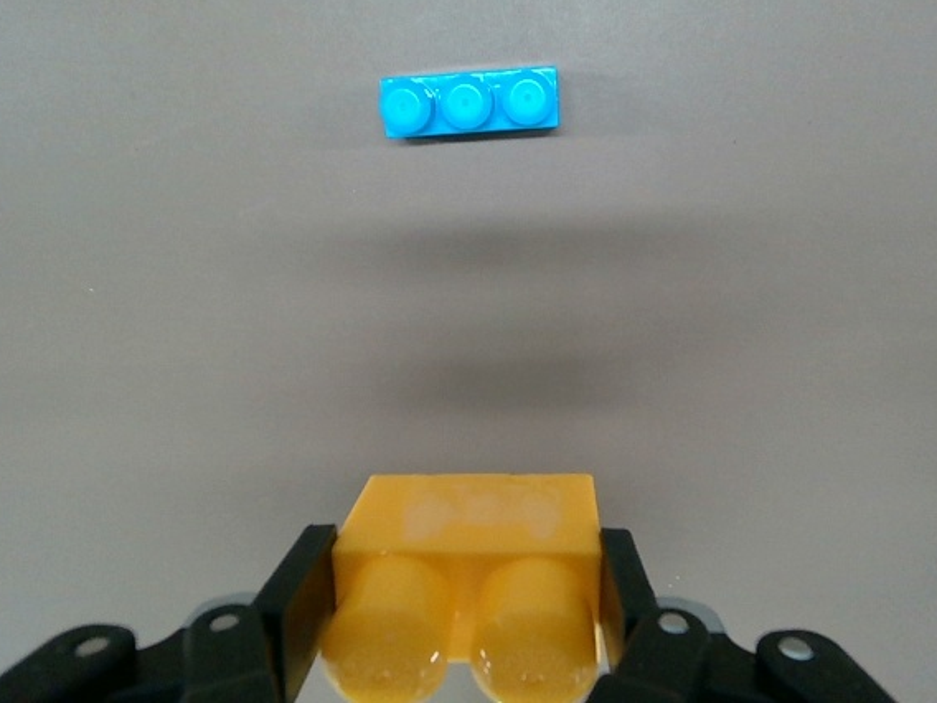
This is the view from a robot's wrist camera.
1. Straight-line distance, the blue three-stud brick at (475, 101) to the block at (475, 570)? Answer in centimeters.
25.3 centimeters
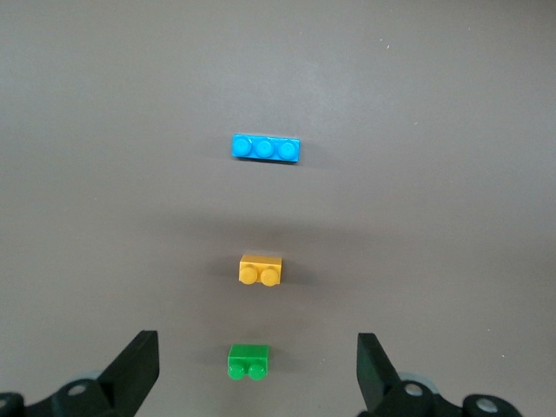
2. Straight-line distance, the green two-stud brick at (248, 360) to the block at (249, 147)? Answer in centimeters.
33.6 centimeters
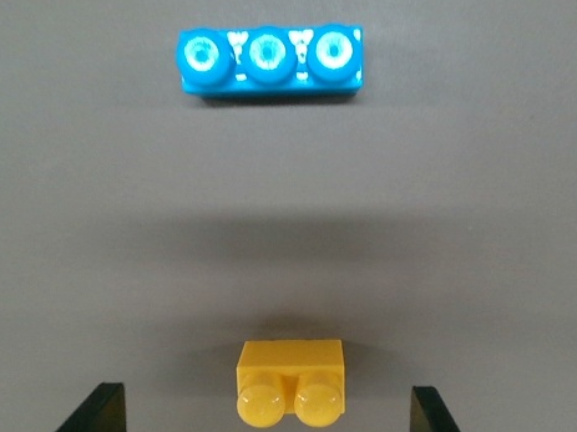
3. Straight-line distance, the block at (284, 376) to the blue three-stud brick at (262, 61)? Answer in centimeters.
17.4 centimeters
